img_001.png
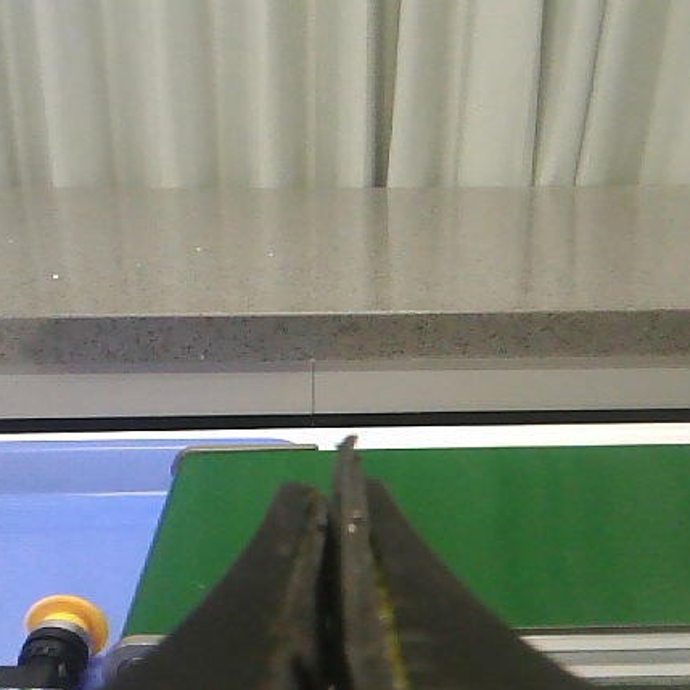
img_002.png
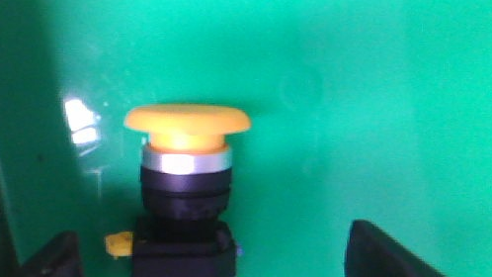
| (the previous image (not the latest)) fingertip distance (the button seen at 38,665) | 27 cm |
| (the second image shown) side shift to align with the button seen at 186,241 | left 1 cm |
